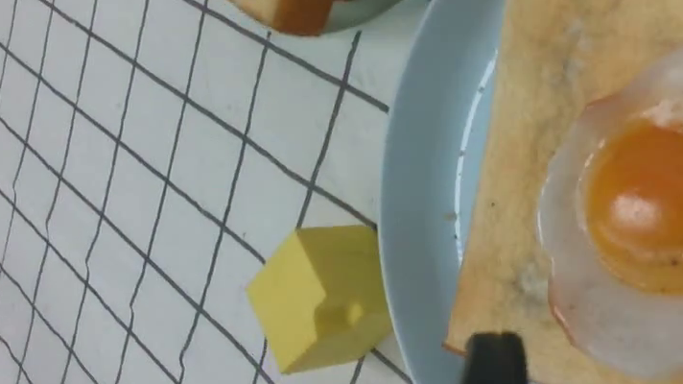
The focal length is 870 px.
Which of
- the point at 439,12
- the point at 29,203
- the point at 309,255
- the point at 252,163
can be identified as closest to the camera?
the point at 439,12

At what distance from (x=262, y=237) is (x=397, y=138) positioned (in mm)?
105

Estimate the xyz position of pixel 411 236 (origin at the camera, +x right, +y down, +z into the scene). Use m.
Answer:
(0.022, 0.014, 0.275)

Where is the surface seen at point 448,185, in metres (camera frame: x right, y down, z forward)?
(0.034, -0.002, 0.275)

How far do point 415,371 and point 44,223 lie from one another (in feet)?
1.014

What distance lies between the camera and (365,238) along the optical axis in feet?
0.975

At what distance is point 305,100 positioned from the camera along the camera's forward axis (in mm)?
335

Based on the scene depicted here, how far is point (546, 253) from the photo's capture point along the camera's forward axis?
23.0 cm

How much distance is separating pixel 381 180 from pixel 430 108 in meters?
0.027

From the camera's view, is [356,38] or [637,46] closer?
[637,46]

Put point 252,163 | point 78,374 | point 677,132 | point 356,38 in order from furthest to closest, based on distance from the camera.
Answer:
1. point 78,374
2. point 252,163
3. point 356,38
4. point 677,132

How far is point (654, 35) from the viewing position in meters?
0.205

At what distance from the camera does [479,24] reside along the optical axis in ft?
0.849

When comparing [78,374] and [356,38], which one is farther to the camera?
[78,374]

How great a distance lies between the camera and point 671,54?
0.200 meters

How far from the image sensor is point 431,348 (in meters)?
0.268

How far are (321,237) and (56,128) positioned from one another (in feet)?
0.862

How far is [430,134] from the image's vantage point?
27.2 cm

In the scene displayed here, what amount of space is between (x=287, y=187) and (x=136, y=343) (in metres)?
0.138

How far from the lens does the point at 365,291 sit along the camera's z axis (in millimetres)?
284

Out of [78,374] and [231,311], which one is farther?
[78,374]

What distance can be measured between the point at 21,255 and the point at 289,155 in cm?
25.4

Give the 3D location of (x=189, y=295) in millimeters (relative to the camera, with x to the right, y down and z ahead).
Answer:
(-68, 46, 398)
